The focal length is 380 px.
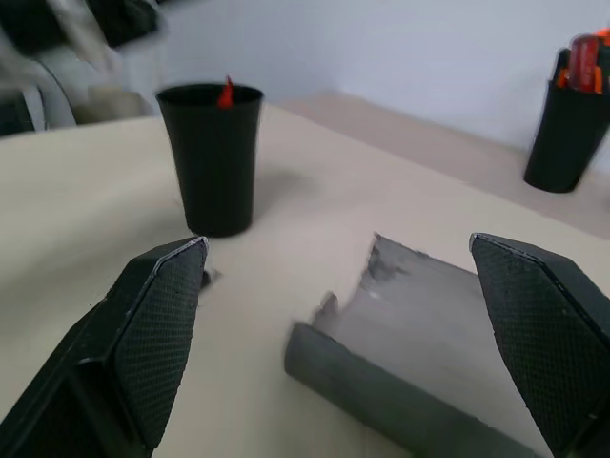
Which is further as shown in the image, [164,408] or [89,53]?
[89,53]

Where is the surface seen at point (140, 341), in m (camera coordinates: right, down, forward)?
(-0.027, 0.019, 0.063)

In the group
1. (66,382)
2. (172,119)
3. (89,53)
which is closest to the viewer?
(66,382)

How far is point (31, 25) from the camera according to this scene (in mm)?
162

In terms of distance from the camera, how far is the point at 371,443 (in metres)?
0.178

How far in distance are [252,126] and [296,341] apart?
0.167 m

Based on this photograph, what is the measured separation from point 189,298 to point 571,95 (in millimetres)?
464

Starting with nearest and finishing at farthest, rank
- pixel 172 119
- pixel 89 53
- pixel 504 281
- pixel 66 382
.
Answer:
pixel 66 382 → pixel 504 281 → pixel 89 53 → pixel 172 119

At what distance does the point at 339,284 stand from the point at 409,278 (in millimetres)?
49

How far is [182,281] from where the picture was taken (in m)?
0.085

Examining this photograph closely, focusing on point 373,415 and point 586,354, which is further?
point 373,415

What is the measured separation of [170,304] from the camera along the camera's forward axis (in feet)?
0.251

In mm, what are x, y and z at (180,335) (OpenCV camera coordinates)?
(-26, 23, 82)

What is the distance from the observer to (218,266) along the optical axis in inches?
11.42

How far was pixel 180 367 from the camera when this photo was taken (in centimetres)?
8.2

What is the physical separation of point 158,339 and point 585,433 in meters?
0.075

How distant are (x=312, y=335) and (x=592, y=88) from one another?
0.406 m

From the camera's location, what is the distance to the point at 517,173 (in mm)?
479

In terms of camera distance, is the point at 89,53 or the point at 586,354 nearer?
the point at 586,354

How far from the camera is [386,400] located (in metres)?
0.176

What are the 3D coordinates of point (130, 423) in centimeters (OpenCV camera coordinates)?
(-2.8, 3.2, 6.2)

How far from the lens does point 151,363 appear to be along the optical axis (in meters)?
0.067
